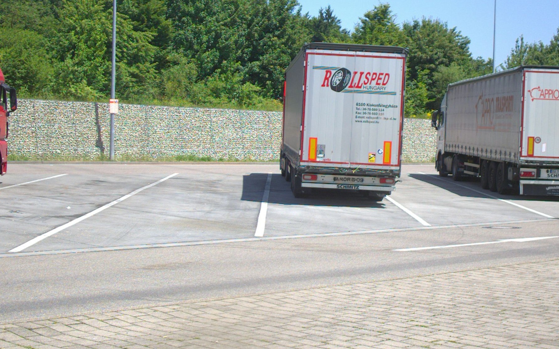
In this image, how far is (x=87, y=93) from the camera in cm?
5018

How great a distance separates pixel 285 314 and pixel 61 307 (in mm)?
2172

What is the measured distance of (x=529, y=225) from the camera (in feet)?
76.1

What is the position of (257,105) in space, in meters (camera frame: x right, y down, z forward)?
(-1.19, -3.69, 57.57)

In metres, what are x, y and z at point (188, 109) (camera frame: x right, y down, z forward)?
(-4.39, -3.13, 51.88)

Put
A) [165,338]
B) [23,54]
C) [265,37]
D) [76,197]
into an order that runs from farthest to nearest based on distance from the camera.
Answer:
1. [265,37]
2. [23,54]
3. [76,197]
4. [165,338]

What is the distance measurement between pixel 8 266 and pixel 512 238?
31.0 feet

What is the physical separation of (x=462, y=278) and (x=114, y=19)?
138ft

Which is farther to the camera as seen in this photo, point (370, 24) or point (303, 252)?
point (370, 24)

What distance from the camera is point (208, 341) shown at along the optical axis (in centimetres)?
781

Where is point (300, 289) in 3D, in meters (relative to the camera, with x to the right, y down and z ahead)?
(0.22, 1.21, 11.40)

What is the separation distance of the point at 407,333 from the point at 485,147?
3128 cm

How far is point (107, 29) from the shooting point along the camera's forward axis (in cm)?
5173

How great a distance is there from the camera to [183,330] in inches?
323

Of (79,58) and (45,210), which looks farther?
(79,58)

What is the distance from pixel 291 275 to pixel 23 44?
39.7 metres

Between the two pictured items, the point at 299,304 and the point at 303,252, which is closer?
the point at 299,304

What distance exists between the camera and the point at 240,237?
736 inches

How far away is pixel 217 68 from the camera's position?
56800 millimetres

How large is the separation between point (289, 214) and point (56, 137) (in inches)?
982

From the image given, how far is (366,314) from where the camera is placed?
9.16 m

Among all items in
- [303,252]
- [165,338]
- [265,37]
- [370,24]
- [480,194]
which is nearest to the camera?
[165,338]

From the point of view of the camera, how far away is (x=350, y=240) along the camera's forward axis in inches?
735
